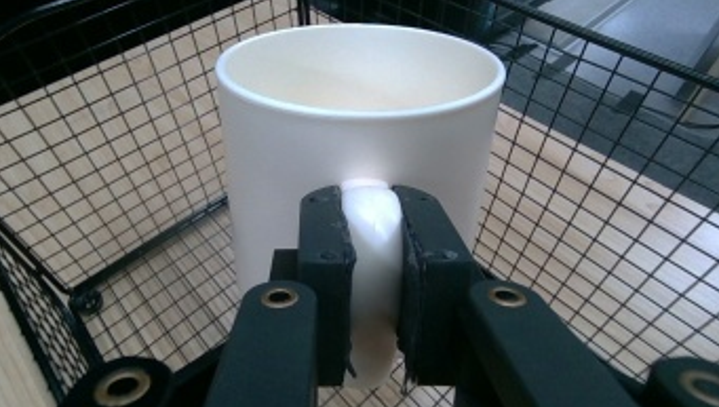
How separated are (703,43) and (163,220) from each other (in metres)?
1.78

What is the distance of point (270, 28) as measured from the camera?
487 millimetres

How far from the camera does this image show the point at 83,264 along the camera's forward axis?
0.948 ft

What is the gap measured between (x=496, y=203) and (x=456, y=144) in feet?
0.79

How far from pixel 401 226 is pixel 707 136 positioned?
147.8cm

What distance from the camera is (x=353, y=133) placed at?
0.09 meters

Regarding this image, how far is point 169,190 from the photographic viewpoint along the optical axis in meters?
0.33

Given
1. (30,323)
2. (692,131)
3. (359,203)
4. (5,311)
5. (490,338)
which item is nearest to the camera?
(490,338)

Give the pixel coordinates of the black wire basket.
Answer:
(623, 230)

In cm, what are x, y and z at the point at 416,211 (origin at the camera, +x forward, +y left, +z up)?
(8.7, -1.1, -0.2)

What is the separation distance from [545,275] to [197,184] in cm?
24.7

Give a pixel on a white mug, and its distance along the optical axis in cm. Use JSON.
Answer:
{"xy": [361, 146], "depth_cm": 9.1}

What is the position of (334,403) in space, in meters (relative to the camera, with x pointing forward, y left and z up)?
(0.236, 0.013, -0.103)

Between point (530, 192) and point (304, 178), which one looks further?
point (530, 192)

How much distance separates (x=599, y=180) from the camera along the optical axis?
34.2 cm

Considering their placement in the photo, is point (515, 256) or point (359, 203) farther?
point (515, 256)

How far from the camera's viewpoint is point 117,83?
42.4 centimetres

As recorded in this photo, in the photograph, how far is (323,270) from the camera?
72mm

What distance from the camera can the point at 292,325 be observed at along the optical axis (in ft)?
0.20
